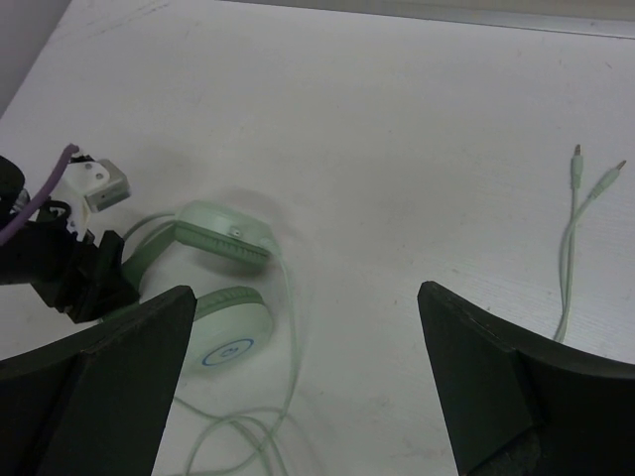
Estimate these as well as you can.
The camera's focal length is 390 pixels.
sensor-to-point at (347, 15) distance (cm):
52
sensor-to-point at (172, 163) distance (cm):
53
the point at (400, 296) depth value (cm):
39
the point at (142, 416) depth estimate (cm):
11
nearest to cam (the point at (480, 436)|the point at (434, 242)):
point at (480, 436)
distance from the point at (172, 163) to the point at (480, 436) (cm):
52
